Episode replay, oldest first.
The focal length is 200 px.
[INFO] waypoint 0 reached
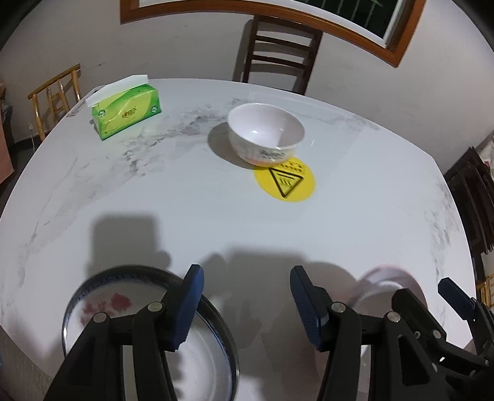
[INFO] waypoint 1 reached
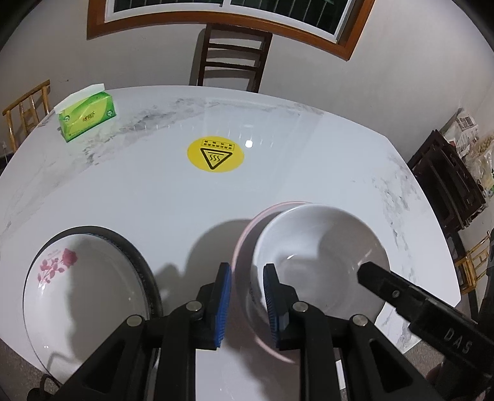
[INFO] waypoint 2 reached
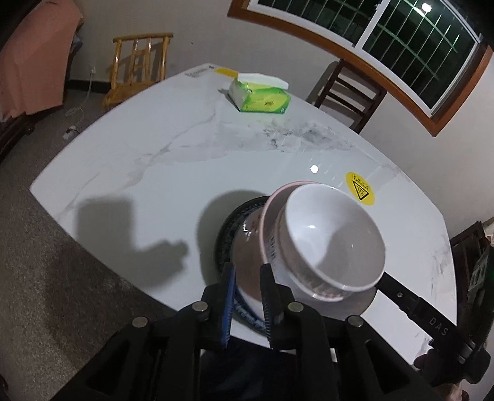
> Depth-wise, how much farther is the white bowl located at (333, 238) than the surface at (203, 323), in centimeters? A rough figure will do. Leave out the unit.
13
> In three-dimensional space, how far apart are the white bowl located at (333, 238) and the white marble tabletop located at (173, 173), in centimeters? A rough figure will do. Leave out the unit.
24
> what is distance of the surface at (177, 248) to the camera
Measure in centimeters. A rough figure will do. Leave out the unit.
22
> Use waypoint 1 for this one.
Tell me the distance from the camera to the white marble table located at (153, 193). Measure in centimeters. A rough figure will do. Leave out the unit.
25
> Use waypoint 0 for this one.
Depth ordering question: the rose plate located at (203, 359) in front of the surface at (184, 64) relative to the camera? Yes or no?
yes
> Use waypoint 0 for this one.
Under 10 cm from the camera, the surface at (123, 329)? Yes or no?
yes
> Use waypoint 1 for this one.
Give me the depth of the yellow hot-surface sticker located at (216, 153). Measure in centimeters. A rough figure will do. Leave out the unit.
33
